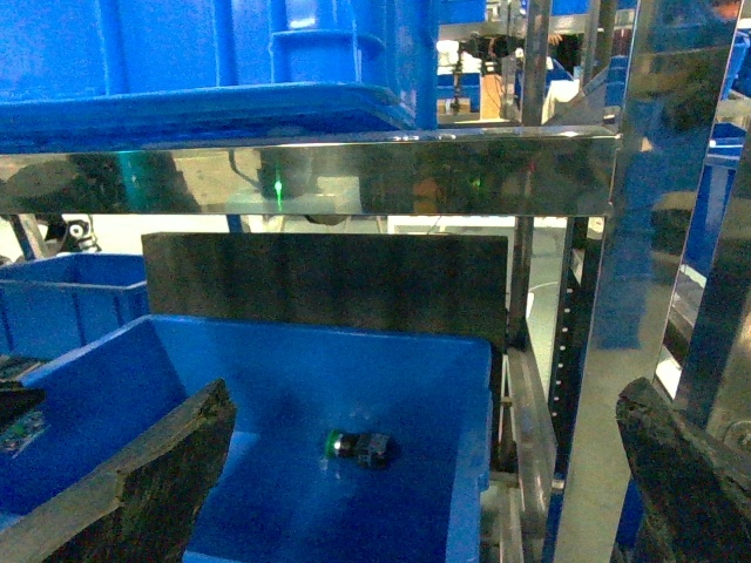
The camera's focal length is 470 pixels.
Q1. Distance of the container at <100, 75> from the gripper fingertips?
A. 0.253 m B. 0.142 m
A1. A.

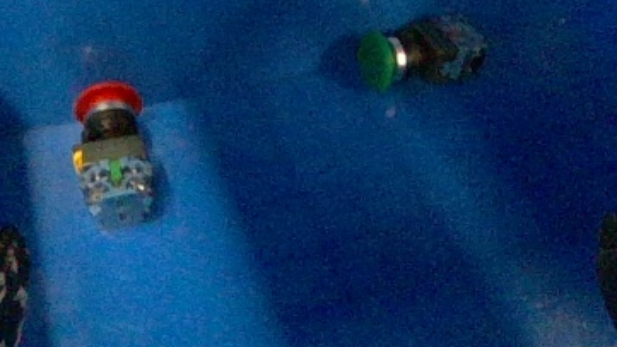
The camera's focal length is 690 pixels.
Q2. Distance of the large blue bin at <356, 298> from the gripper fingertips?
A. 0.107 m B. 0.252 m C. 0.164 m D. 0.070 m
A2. B.

